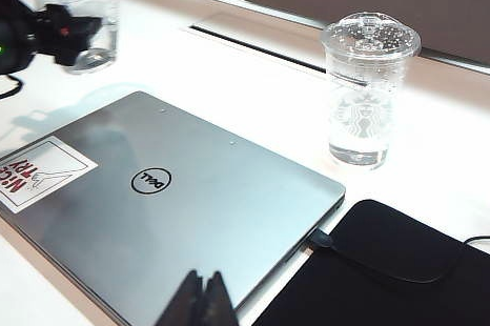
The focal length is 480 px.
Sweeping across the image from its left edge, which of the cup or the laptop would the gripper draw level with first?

The laptop

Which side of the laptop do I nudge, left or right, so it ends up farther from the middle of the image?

Right

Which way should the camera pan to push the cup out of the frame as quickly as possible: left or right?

Left

